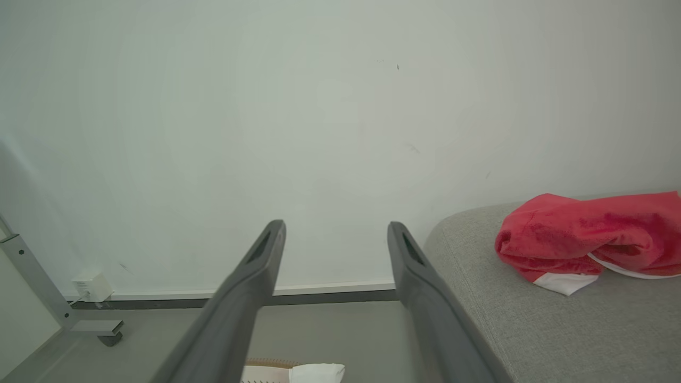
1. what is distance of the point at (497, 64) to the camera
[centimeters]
47.0
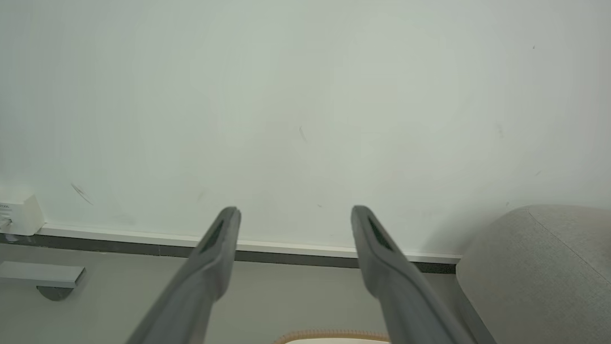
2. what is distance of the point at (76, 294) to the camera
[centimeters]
53.8
